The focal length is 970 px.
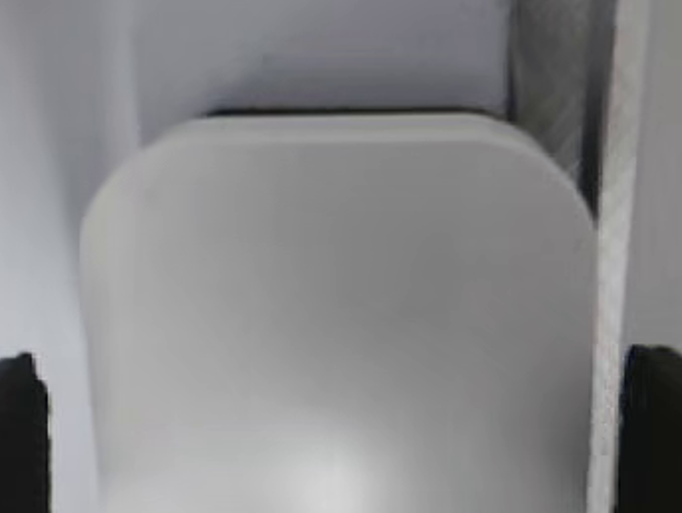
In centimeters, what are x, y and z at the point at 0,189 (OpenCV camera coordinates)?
(-5.3, -1.0, 15.2)

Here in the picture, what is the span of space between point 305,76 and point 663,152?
2.16 inches

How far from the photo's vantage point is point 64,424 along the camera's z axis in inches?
6.69

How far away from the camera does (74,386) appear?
0.550ft

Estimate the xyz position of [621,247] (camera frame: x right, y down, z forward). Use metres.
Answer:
(0.044, -0.001, 0.153)

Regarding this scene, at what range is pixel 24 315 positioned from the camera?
6.37 inches

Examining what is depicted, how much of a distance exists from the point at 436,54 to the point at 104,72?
49mm

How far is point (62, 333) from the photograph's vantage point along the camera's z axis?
0.534 ft

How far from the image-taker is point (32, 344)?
0.538 feet

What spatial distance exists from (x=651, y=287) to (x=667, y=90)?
32 millimetres

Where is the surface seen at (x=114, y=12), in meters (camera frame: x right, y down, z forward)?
(-0.032, -0.035, 0.139)

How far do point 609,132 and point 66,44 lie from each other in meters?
0.08

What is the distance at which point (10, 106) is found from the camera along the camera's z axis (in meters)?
0.15

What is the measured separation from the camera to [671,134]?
145mm

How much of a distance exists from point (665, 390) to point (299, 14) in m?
0.07

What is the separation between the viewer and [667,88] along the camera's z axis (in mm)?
142

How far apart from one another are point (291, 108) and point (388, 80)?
15mm

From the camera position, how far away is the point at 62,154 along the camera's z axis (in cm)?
14.9
